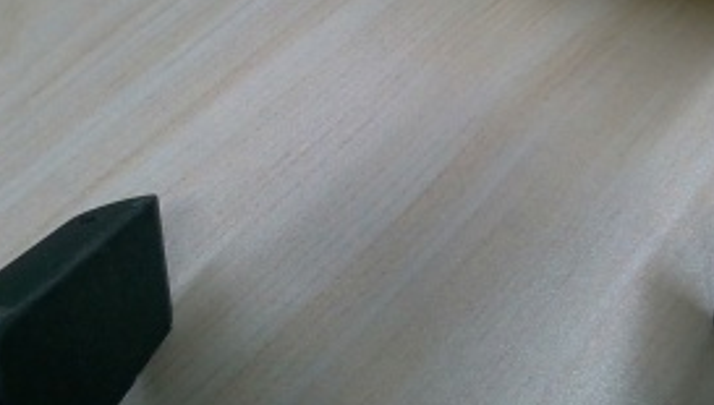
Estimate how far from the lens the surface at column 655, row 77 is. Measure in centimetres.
11.8cm
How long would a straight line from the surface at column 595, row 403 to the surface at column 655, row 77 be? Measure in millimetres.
70mm
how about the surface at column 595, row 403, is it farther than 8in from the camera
no
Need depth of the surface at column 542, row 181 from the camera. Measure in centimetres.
10.9cm
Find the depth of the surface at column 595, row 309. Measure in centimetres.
9.9cm
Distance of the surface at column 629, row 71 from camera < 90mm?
no
